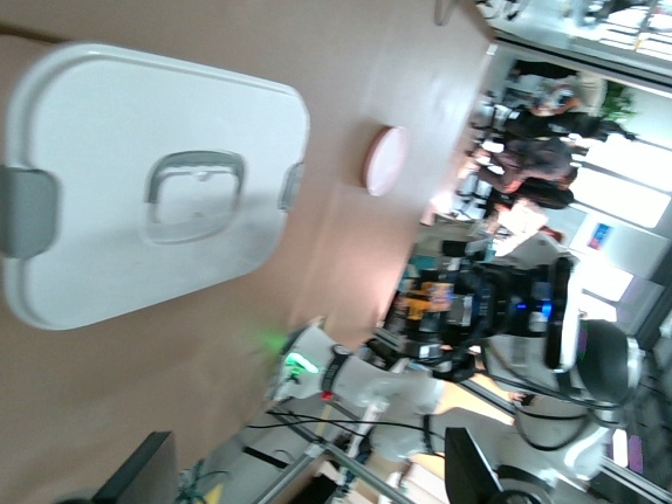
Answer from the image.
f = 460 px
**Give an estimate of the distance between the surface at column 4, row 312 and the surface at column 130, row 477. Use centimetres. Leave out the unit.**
48.8

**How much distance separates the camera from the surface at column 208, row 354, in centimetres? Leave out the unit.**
86.6

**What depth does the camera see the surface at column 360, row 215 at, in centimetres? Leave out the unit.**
118.7

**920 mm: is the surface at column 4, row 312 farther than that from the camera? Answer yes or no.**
No.

